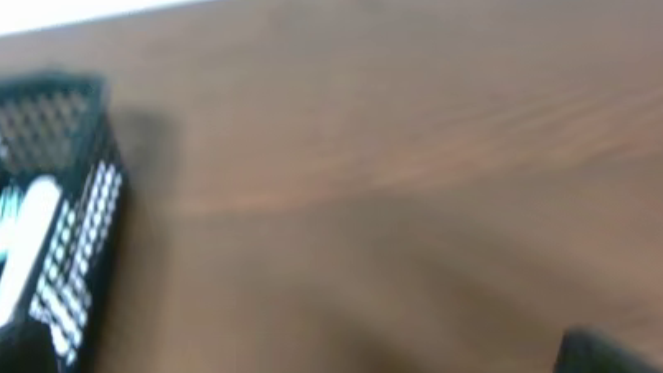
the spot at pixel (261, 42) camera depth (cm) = 52.3
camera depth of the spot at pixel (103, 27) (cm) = 58.4
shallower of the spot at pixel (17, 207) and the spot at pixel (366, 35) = spot at pixel (17, 207)
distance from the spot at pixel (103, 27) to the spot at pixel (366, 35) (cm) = 30.3
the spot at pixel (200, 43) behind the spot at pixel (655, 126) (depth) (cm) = 14.8
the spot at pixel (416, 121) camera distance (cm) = 41.7
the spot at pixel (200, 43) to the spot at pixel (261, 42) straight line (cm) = 6.5
